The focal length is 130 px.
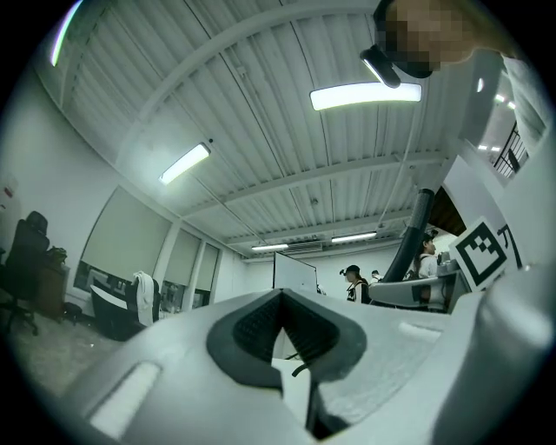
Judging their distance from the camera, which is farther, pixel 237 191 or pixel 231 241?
pixel 231 241

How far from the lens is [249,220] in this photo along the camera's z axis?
3.136 metres

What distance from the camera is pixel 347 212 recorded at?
274.2cm

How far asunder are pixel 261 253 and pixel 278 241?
1.037m

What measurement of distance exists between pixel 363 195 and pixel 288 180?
1.530 metres

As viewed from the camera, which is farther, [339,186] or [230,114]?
[339,186]

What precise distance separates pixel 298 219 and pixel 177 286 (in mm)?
3365

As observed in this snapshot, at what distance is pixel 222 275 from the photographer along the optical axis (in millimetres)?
3686

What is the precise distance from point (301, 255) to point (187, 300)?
3.385 metres

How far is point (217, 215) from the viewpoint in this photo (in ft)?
9.676

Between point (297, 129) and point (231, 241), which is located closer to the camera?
point (297, 129)

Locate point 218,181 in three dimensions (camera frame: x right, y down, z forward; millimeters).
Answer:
(-1061, -716, 2096)

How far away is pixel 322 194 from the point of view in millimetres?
2322

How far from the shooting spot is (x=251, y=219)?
309.4 cm

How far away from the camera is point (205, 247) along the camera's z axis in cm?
349.8

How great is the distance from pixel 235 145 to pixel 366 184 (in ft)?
7.229

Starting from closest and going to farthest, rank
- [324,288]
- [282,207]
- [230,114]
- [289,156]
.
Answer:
[230,114], [289,156], [282,207], [324,288]

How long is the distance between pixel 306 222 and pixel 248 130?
91.93 inches

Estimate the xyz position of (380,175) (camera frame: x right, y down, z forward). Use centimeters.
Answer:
(169.0, -79.8, 182.1)

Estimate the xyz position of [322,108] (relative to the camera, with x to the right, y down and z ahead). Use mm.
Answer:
(383, -1019, 916)

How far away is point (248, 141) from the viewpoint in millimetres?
1519

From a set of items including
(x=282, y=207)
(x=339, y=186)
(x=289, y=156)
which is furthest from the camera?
(x=282, y=207)

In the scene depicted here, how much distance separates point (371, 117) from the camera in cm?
111.7
